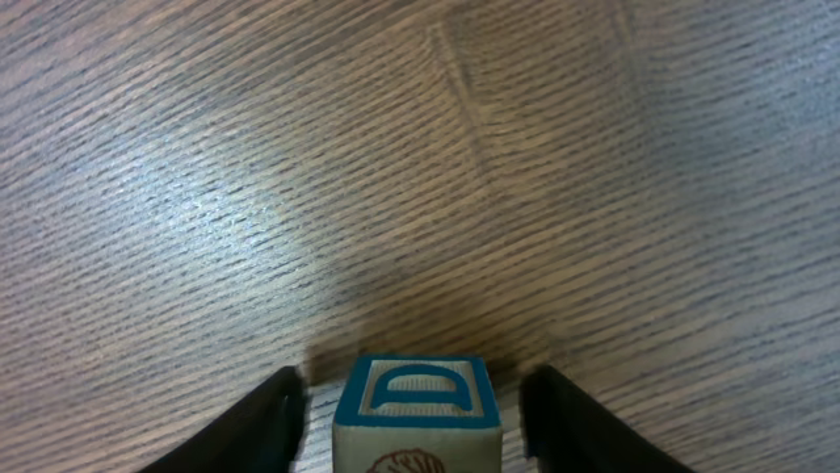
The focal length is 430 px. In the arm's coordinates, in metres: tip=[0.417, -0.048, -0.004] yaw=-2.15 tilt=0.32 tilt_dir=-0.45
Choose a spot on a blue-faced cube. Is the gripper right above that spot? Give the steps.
Blue-faced cube: pixel (418, 426)
Going straight down, the gripper lands at: (416, 388)
Error right in the image ≈ 0.002 m
Error up in the image ≈ 0.007 m (measured parallel to the ground, though from here the point appears below the landing spot)
Image right, in the arm's axes = (cos(yaw), sin(yaw)) = (cos(-2.15), sin(-2.15)) = (-0.547, -0.837)
Image up, in the arm's axes = (-sin(yaw), cos(yaw)) = (0.837, -0.547)
Move = error right × image right + error up × image up = 0.002 × (-0.547, -0.837) + 0.007 × (0.837, -0.547) = (0.005, -0.006) m
Goal = tip + move = (0.417, -0.048) + (0.005, -0.006) = (0.422, -0.054) m
Length of the move = √(0.005² + (-0.006)²) = 0.008 m
Lined up (within 0.02 m)? 0.008 < 0.02, so yes
